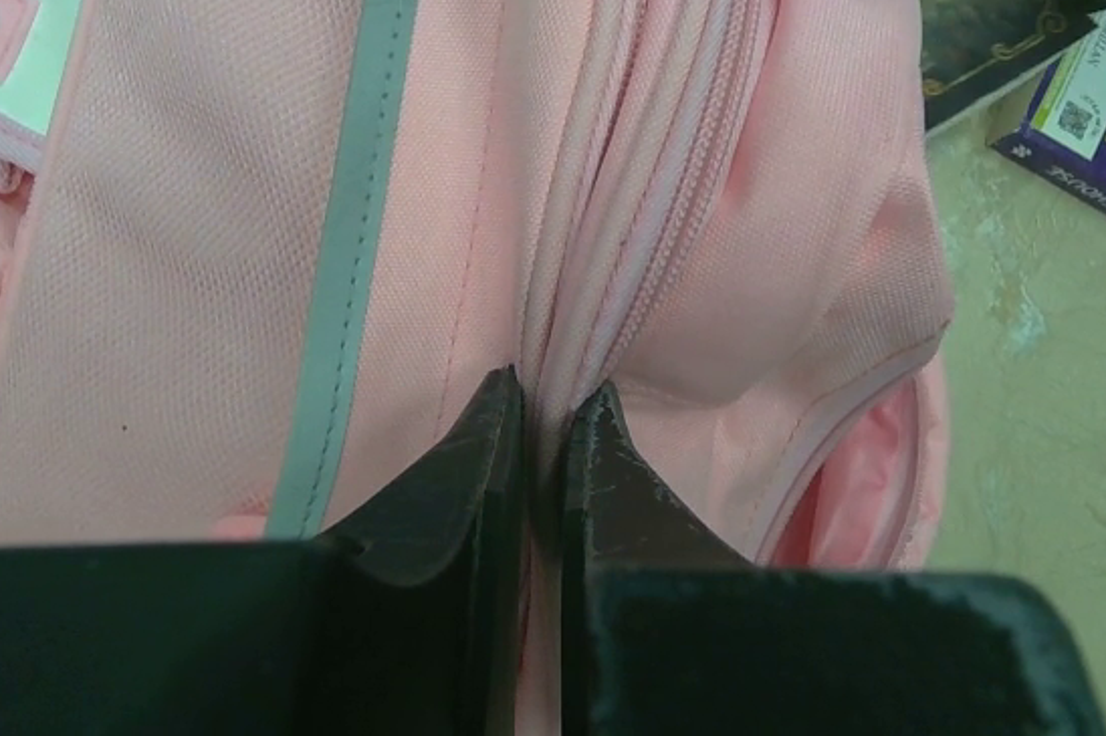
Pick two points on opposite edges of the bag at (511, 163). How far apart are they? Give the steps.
Actual span ~ 16.6 cm
Endpoints: (44, 152), (924, 174)
Span in pixels = sqrt((924 - 44)**2 + (174 - 152)**2) = 880 px
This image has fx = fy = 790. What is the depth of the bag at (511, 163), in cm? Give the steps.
Distance from the camera = focal length * actual span / span in pixels = 790 * 16.6 / 880 = 14.9 cm
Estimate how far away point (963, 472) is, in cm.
30.7
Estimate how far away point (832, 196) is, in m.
0.132
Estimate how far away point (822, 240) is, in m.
0.133
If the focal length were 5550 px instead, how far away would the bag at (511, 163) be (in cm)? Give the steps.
Distance from the camera = focal length * actual span / span in pixels = 5550 * 16.6 / 880 = 104.7 cm
